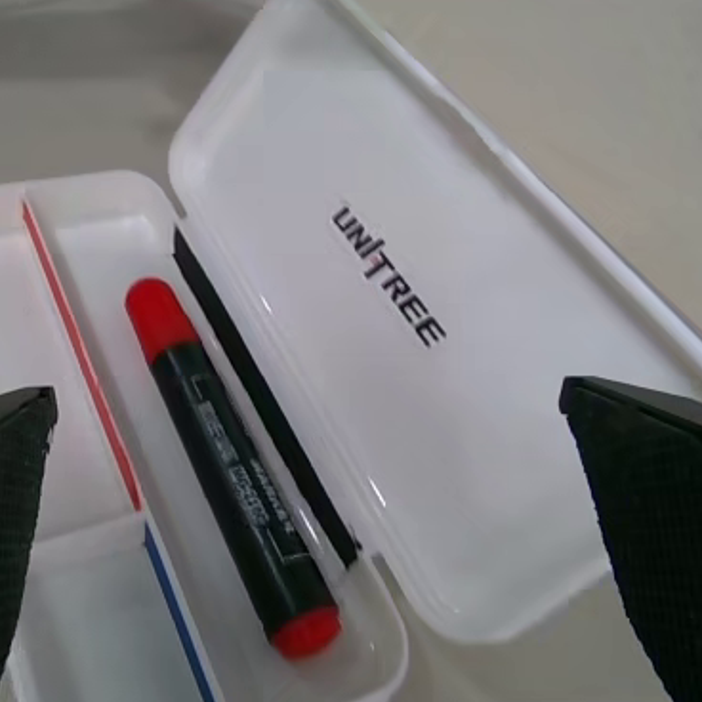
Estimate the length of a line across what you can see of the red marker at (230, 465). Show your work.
Actual size ~ 1.7 cm
Endpoints: (198, 482), (256, 453)
Size in the image = sqrt((256 - 198)**2 + (482 - 453)**2) = 65 px
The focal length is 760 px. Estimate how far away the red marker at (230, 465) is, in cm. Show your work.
Depth = focal length * actual size / size in the image = 760 * 1.7 / 65 = 19.9 cm
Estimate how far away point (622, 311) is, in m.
0.155
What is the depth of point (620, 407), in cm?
8.9
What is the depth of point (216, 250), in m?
0.255
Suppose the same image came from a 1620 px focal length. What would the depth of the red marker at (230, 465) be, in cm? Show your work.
Depth = focal length * actual size / size in the image = 1620 * 1.7 / 65 = 42.4 cm
